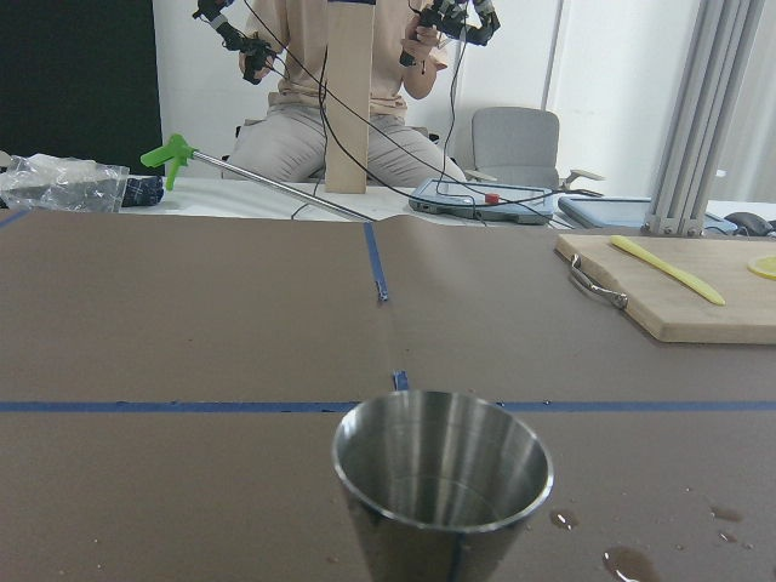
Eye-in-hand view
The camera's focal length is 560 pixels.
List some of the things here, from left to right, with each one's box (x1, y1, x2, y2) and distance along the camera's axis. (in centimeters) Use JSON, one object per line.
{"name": "clear plastic bag", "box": [0, 154, 130, 212], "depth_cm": 89.4}
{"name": "green grabber tool", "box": [141, 133, 373, 222], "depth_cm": 119.1}
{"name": "stainless steel cup", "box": [332, 390, 553, 582], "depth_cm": 14.7}
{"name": "light blue plastic case", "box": [410, 179, 554, 224], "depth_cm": 113.9}
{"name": "gray office chair", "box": [466, 107, 604, 190], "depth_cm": 249.2}
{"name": "wooden cutting board", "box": [557, 234, 776, 344], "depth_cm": 46.9}
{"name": "yellow knife", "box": [610, 235, 725, 306], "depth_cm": 51.5}
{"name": "black computer mouse", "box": [725, 212, 775, 236], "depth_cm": 118.4}

